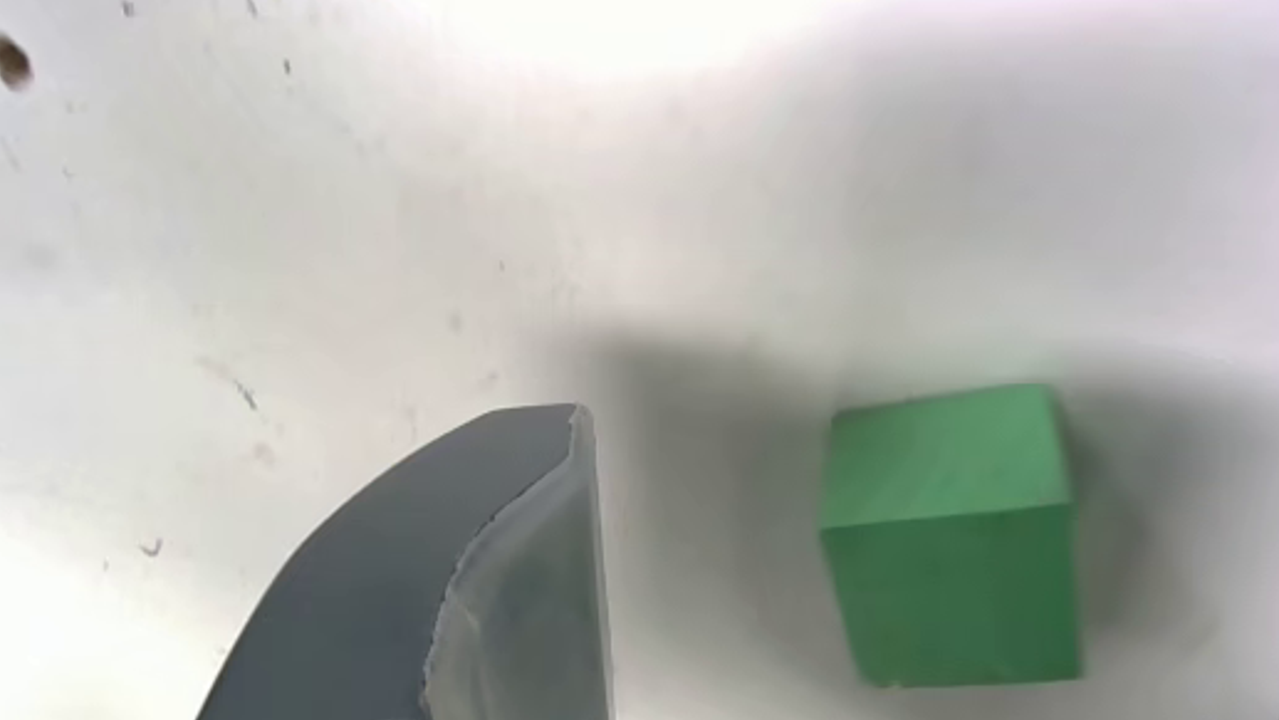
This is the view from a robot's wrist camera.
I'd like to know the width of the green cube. 4.0cm
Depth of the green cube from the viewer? 16.1cm
